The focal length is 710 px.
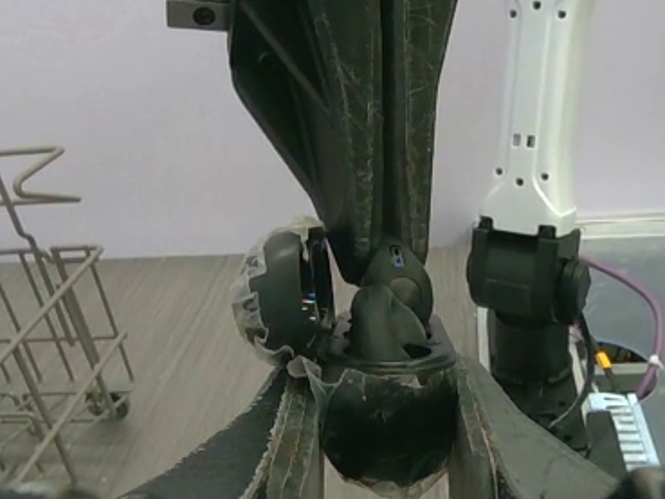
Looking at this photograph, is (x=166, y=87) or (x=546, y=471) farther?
(x=166, y=87)

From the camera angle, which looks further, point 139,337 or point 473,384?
point 139,337

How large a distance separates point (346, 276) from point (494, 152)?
0.701m

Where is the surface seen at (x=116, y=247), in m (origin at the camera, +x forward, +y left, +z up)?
(0.932, 0.273, 0.001)

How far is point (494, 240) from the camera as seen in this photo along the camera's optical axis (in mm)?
515

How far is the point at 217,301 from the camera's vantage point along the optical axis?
2.552ft

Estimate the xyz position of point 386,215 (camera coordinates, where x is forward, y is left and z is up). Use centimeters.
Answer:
(15.4, -1.2, 0.7)

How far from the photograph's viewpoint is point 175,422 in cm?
60.2

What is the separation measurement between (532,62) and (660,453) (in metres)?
0.299

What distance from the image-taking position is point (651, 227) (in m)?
0.796

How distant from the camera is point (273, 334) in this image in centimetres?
11.7

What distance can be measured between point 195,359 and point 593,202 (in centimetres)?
49.6

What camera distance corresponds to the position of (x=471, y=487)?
8.6 cm

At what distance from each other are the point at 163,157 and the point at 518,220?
50.6 cm

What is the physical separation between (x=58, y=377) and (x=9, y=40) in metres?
0.408

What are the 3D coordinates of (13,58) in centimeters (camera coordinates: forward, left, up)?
(85.7, 36.3, 21.8)

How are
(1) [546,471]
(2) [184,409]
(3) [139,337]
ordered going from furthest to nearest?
(3) [139,337] → (2) [184,409] → (1) [546,471]

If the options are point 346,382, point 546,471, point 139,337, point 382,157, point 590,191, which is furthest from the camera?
point 590,191

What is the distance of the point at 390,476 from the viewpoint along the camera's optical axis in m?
0.106

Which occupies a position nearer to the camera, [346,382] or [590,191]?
[346,382]

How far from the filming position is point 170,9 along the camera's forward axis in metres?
0.192

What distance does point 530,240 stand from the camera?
19.70 inches

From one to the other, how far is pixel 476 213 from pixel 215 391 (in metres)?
0.396
